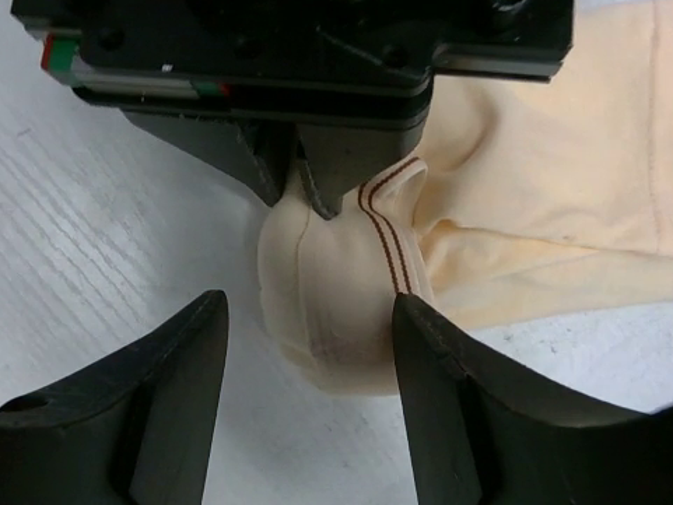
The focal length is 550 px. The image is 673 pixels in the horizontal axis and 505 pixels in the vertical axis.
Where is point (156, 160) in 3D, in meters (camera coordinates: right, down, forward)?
(-0.057, -0.029, 0.171)

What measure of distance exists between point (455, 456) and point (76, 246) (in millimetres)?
133

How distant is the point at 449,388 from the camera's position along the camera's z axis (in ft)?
0.294

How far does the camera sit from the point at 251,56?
0.248 feet

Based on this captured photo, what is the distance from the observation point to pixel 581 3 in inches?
7.76

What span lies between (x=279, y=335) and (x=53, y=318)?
0.236 ft

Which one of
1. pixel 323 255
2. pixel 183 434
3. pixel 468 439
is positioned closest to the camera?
pixel 468 439

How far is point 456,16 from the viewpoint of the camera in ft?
0.239

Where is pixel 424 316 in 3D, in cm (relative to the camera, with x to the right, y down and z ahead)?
(1.9, 1.4, 12.3)

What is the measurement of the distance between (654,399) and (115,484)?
0.225 m

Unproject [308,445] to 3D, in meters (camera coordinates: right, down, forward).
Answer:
(-0.010, 0.068, 0.197)

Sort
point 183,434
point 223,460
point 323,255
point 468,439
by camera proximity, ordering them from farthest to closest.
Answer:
point 223,460 > point 323,255 > point 183,434 > point 468,439

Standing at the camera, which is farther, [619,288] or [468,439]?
[619,288]

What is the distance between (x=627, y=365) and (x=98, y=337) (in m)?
0.198

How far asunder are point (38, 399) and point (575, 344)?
0.194 meters

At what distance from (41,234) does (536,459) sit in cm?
15.9

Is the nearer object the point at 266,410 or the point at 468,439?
the point at 468,439

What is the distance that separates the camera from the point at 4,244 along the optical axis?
16.4cm

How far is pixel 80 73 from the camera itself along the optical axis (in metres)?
0.082

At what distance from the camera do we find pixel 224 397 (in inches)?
7.36

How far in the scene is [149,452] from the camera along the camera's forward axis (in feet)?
0.267

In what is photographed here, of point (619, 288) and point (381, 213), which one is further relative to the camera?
point (619, 288)

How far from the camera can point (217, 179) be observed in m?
0.176
